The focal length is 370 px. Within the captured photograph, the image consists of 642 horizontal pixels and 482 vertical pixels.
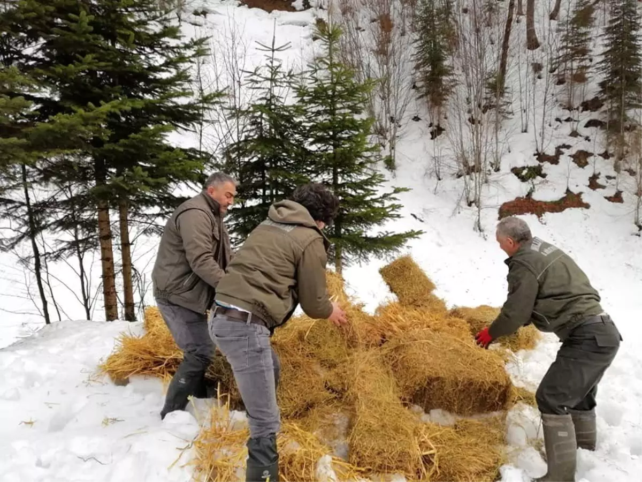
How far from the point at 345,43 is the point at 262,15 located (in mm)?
7502

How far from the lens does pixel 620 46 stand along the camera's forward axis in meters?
15.8

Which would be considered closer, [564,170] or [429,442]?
[429,442]

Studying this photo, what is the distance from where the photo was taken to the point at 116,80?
18.2 ft

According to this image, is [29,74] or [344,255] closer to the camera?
[29,74]

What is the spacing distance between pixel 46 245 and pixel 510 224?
39.9ft

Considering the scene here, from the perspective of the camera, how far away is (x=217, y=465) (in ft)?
7.91

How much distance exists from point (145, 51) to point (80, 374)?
193 inches

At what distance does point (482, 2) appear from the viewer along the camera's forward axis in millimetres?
21031

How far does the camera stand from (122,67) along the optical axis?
212 inches

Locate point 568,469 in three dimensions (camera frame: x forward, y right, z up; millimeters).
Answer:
(2564, 1708, -1571)

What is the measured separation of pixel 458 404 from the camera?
3.21 metres

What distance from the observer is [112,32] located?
5.47 metres

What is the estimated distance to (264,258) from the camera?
2318 millimetres

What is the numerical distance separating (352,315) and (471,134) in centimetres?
1496

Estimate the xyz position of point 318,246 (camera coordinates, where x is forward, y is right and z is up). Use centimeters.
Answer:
(239, -2, -3)

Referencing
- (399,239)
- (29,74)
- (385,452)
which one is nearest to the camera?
(385,452)

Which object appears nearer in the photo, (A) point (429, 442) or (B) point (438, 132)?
(A) point (429, 442)

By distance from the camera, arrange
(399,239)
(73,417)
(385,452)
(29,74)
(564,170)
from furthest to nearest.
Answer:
(564,170)
(399,239)
(29,74)
(73,417)
(385,452)

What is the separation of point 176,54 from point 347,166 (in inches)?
132

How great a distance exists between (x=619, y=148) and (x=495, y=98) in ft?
17.5

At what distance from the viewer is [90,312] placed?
962 centimetres

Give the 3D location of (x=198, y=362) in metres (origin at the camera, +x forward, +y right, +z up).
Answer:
(2.94, -0.97, -0.96)
